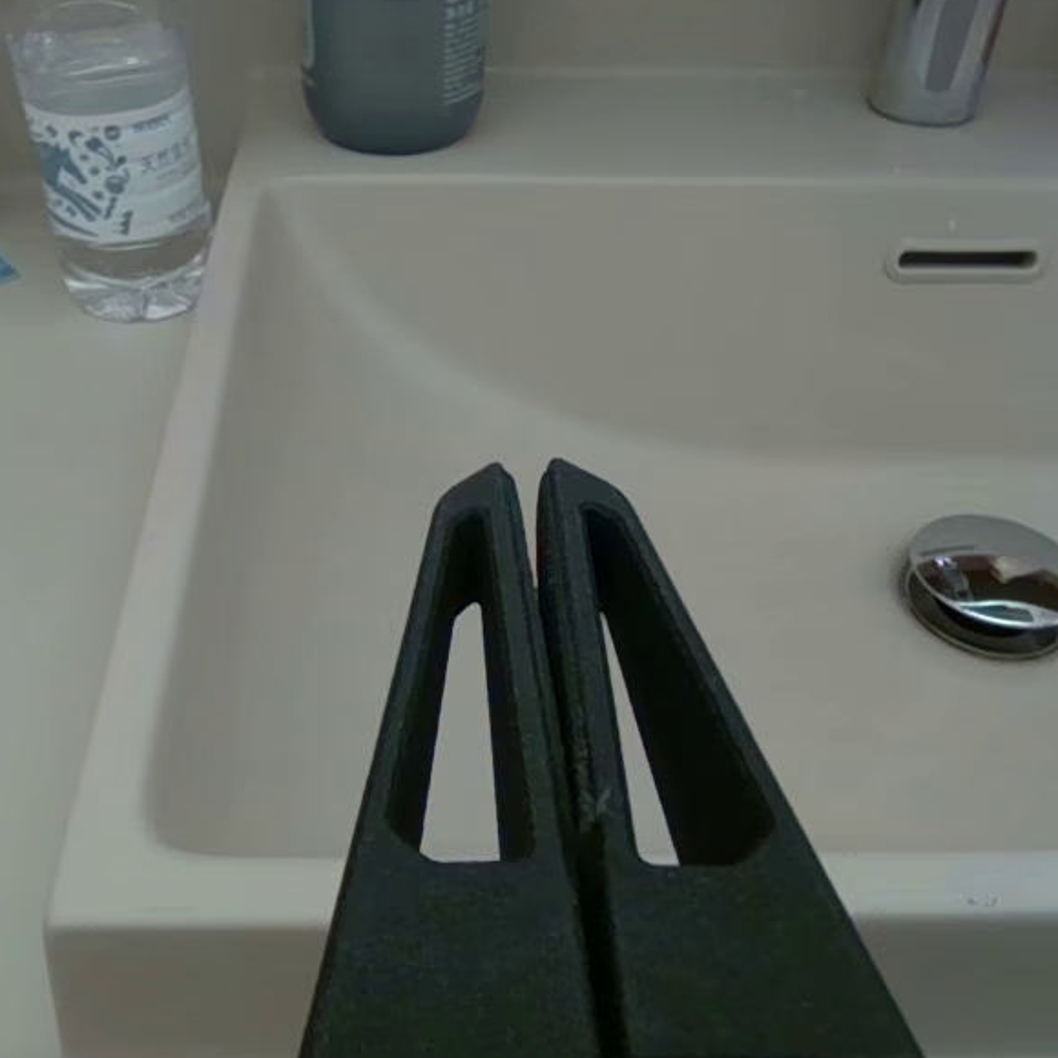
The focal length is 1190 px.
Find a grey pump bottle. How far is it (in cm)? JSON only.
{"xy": [374, 79], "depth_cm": 45.4}
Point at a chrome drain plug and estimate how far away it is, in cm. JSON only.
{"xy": [991, 584], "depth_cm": 44.7}
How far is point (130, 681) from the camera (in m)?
0.25
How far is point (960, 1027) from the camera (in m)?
0.25
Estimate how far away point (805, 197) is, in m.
0.47
